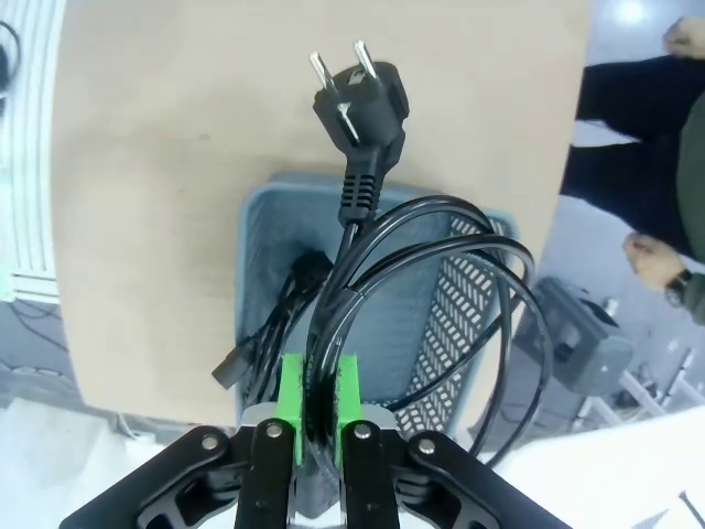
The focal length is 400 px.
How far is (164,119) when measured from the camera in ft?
1.16

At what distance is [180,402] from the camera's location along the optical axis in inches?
19.01

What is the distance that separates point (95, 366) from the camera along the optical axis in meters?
0.45

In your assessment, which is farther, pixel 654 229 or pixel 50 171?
pixel 654 229

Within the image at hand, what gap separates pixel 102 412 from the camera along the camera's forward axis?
1426 millimetres

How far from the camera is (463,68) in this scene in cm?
37.3

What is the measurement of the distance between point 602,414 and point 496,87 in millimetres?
1968

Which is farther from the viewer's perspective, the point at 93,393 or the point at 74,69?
the point at 93,393

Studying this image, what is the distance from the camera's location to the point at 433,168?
411mm

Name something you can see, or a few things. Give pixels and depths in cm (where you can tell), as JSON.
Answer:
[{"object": "two-pin plug", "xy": [359, 104], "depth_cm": 14.0}, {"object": "held cable", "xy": [364, 276]}]

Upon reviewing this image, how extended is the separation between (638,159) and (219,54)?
26.98 inches

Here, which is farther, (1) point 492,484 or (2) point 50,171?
(2) point 50,171

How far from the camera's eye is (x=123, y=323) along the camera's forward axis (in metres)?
0.43

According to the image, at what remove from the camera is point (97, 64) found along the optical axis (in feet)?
1.03

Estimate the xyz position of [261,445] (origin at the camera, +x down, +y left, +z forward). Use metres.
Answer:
(0.043, 0.023, 0.092)

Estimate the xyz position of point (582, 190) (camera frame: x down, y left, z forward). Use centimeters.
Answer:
(-17.4, -48.1, 74.2)

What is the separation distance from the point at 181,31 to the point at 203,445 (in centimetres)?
38.8

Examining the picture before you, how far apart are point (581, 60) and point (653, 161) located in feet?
0.97
